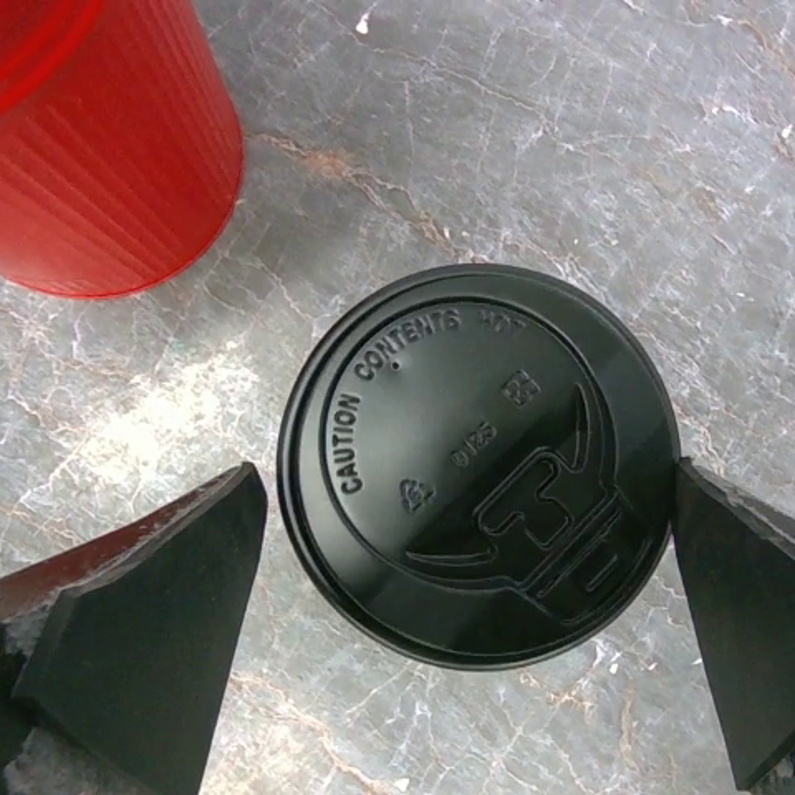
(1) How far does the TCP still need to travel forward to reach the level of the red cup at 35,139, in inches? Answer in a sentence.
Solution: Projected onto the approach axis, the distance from the fingertips to the red cup at 35,139 comes to 1.8 in.
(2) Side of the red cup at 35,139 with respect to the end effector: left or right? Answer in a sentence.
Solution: To line up with the red cup at 35,139, the gripper must shift left.
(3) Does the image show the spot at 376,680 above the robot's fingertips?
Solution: No.
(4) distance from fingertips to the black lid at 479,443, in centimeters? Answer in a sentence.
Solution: The distance separating the black lid at 479,443 from the fingertips is 1.1 cm.
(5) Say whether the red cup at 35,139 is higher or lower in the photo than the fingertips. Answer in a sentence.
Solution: In the photo, the red cup at 35,139 appears higher than the fingertips.
